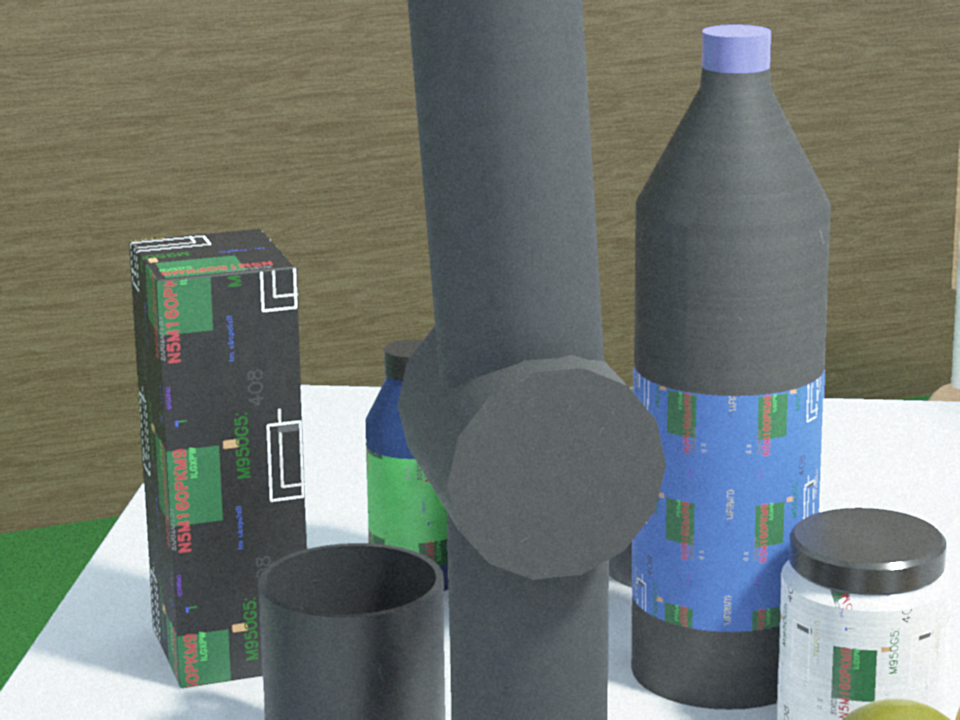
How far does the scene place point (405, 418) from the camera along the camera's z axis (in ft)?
2.898

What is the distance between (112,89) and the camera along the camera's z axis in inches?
137.14

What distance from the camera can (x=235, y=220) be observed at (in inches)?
142.30

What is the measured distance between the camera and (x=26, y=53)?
3421 millimetres

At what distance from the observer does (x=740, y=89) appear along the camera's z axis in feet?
3.350

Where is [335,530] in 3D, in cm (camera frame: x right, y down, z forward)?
(-8.1, 9.5, 129.8)

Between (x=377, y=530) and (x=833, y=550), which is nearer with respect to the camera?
(x=833, y=550)

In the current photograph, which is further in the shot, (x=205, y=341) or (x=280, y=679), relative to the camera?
(x=205, y=341)

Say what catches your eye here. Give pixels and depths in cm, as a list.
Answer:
- box (217, 440): 107.9 cm
- bottle (727, 380): 103.4 cm

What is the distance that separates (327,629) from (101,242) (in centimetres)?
265.2

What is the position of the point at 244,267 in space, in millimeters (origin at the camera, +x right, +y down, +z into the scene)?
(-108, -42, 1066)

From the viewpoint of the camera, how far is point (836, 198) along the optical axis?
4001 millimetres

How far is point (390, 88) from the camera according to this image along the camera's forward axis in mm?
3645

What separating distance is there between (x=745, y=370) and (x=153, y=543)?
0.312 meters

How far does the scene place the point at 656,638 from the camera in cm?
109.1

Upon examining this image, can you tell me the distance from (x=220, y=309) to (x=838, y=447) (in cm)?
49.4

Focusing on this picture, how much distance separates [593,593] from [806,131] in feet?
10.347

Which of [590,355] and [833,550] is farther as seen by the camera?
[833,550]
